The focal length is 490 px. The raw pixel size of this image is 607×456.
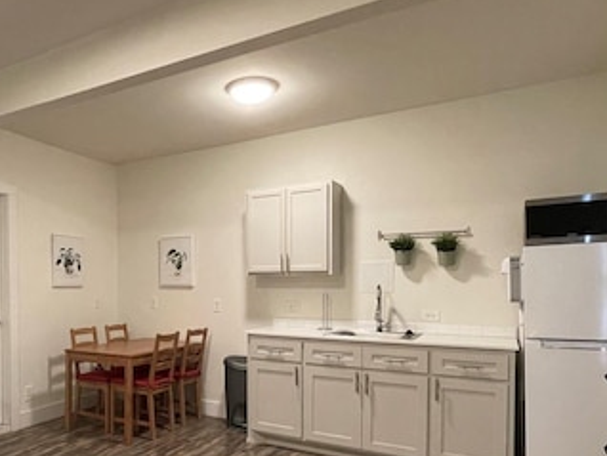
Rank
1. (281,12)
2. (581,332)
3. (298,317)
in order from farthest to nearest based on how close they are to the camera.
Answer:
(298,317) > (581,332) > (281,12)

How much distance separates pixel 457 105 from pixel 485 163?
1.60 ft

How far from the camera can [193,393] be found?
4.68 metres

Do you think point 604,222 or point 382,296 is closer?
point 604,222

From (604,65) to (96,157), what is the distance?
411 cm

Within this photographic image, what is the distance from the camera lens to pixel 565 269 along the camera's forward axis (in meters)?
3.22

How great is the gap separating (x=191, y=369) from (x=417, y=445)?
83.1 inches

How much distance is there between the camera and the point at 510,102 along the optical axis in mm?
4119

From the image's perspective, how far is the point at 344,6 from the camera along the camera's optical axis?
217cm

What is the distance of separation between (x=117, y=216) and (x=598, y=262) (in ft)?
13.8

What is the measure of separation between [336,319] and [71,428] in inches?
100

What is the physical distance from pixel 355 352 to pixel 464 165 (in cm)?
163

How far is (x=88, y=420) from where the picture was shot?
4.17m

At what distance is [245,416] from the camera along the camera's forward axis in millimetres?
4289

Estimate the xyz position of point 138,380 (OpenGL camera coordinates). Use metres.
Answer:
(-1.42, -1.31, -3.89)

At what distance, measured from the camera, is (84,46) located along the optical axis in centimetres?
266

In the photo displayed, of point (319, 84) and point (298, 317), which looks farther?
point (298, 317)

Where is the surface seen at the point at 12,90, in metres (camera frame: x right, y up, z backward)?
(-1.80, 0.86, -2.84)

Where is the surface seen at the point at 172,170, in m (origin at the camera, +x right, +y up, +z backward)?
(-1.39, 0.58, -5.05)

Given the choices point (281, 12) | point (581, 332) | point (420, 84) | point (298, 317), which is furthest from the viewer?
point (298, 317)

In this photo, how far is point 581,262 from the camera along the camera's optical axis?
3.21 metres

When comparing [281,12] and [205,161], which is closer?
[281,12]

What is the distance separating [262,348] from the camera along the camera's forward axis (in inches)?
155
